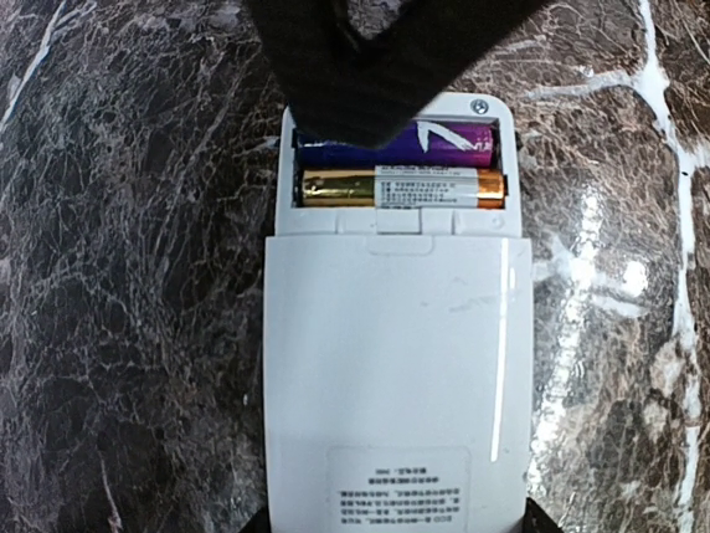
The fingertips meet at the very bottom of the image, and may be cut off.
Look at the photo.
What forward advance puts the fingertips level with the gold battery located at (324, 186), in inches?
approximately 1.0 in
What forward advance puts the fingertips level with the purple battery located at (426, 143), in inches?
approximately 1.2 in
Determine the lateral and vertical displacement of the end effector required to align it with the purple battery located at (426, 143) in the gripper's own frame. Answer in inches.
right: 0.2 in and up: 3.2 in
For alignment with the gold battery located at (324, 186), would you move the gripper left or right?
left
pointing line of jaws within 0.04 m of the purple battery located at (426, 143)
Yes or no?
no
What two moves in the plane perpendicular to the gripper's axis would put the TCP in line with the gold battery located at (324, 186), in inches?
left: 0.6 in and up: 2.9 in
